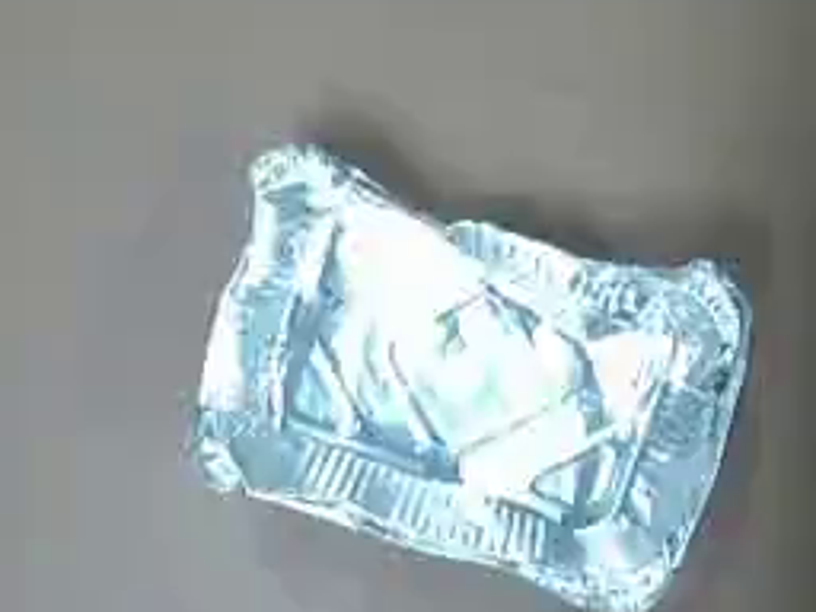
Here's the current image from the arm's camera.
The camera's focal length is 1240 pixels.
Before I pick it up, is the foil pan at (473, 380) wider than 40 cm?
No.
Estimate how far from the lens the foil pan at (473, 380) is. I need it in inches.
About 22.2 in.
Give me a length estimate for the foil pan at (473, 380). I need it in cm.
About 23.4 cm.
